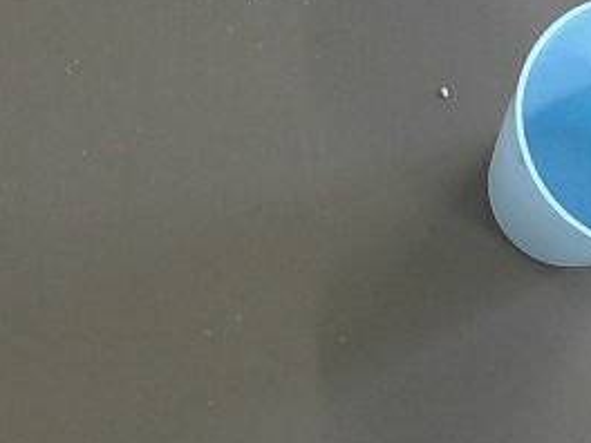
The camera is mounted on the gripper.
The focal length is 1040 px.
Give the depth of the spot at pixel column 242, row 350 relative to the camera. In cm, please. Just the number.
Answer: 35.1
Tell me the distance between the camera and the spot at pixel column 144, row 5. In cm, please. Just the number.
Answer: 37.5
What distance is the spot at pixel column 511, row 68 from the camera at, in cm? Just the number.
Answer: 37.8
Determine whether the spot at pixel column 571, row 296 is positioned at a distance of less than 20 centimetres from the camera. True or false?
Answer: False.
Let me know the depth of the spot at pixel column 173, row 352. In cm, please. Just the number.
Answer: 35.0
